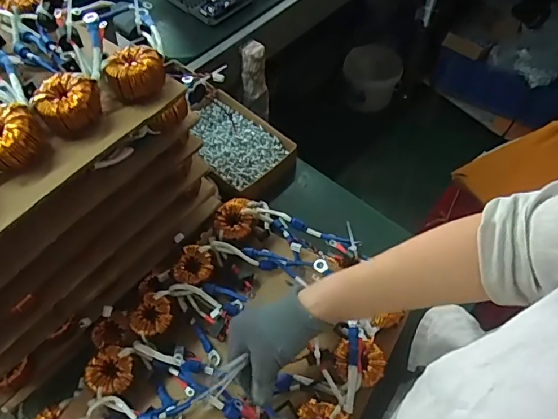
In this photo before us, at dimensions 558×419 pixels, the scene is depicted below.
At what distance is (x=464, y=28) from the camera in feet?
5.968

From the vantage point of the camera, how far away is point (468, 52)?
1.673 meters

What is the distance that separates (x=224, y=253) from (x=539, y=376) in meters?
0.436

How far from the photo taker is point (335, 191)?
800 mm

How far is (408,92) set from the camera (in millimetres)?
1968

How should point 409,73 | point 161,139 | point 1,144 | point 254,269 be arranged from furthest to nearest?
point 409,73 > point 254,269 > point 161,139 > point 1,144

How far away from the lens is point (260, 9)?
1.055m

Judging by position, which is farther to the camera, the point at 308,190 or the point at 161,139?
the point at 308,190

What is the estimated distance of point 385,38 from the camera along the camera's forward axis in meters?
1.697

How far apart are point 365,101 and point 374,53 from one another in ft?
0.688

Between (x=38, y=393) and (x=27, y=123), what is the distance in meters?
0.390

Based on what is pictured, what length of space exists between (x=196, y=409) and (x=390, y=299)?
0.279 m

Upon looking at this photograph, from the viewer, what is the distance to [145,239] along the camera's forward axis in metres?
0.624

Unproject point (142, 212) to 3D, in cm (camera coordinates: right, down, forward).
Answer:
(-18.1, 0.4, 59.0)

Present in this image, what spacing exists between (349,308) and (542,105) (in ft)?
5.333

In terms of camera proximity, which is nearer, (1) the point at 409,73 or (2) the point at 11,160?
(2) the point at 11,160

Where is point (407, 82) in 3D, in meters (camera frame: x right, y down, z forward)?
(0.544, -0.539, 1.923)

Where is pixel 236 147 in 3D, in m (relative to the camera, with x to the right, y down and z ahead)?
(-0.075, -0.108, 0.785)

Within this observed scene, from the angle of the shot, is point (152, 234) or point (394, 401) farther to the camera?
point (152, 234)

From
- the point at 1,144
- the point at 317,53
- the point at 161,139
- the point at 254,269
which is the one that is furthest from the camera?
the point at 317,53

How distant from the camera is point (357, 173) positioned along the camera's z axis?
2.177 meters

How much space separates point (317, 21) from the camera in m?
1.558

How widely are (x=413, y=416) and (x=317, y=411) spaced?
0.172 meters
